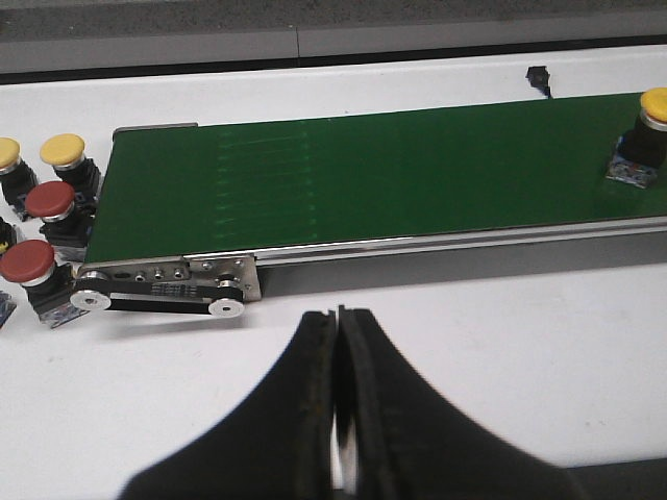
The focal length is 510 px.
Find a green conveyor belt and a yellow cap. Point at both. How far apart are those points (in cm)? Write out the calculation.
Green conveyor belt: at (219, 188), depth ≈ 43.2 cm
Yellow cap: at (64, 148), depth ≈ 45.7 cm
Difference in the image plane ≈ 14.7 cm
Depth difference = 45.7 − 43.2 = 2.5 cm
Distance = √(difference in the image plane² + depth difference²) = √(14.7² + 2.5²) = 14.9 cm
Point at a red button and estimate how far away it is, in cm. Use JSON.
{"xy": [28, 259], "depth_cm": 38.2}
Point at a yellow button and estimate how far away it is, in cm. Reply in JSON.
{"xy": [10, 148], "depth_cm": 45.8}
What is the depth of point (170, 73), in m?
0.644
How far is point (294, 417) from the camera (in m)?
0.071
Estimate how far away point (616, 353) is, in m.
0.410
